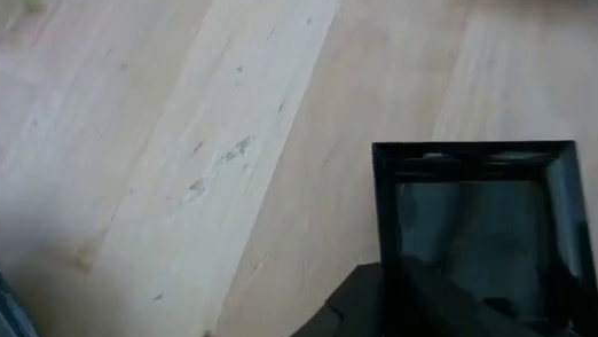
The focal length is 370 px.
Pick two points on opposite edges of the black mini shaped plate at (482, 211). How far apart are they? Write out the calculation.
True span ≈ 5.5 cm
Edge pixels: (382, 256), (589, 244)
Span in pixels = √((589 - 382)² + (256 - 244)²) = 207 px
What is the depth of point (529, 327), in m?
0.102
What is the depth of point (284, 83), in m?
0.129
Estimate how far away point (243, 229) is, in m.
0.120
